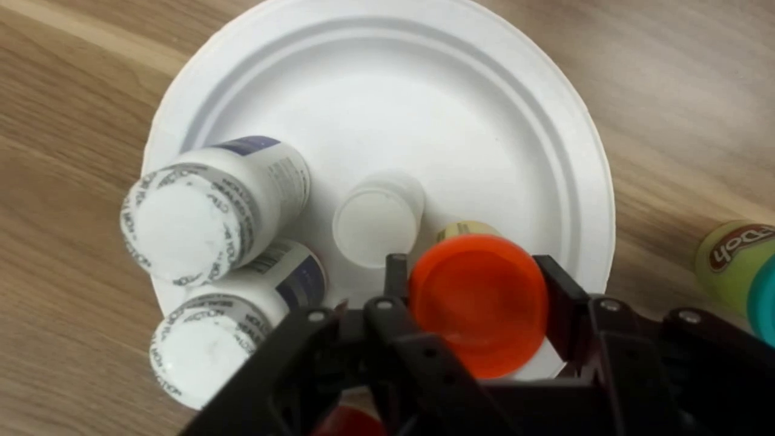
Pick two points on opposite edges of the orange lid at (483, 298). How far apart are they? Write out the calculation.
Actual span: about 4.9 cm
Opposite edges: (429, 249), (538, 348)
Span in the image = sqrt((538 - 429)^2 + (348 - 249)^2) = 147 px
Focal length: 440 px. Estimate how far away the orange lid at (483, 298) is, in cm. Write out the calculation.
Distance from the camera = focal length * actual span / span in the image = 440 * 4.9 / 147 = 14.7 cm
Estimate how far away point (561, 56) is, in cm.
19.5
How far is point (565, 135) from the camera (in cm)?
18.5
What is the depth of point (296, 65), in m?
0.20
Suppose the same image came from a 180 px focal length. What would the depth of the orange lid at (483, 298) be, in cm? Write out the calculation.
Distance from the camera = focal length * actual span / span in the image = 180 * 4.9 / 147 = 6.0 cm
